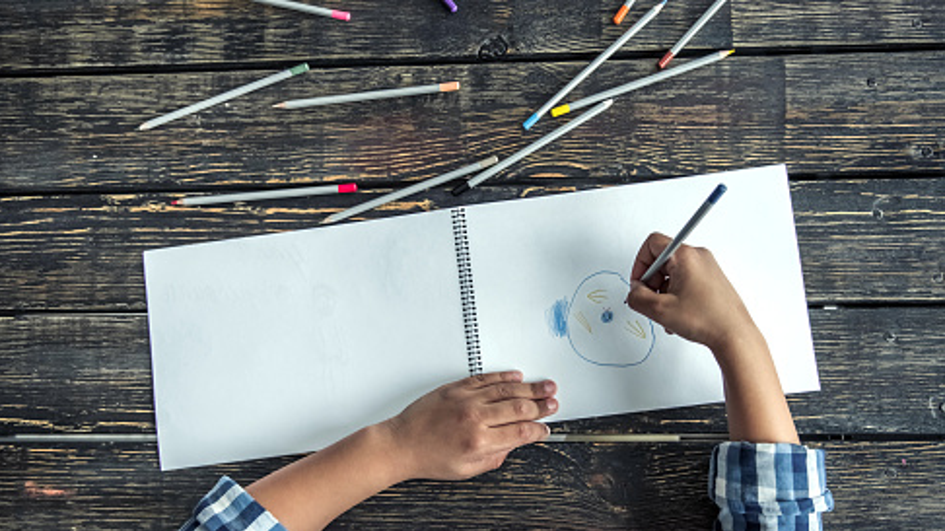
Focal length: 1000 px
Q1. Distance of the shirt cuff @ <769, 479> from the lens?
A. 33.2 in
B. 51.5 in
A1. A.

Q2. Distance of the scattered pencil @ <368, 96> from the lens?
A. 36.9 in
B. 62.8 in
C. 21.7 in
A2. A.

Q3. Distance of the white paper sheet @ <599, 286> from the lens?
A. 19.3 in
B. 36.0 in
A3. B.

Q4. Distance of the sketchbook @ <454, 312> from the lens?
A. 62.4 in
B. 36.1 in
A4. B.

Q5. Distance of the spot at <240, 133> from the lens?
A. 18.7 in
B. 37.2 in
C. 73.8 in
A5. B.

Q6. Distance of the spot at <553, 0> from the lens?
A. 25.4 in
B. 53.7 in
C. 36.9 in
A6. C.

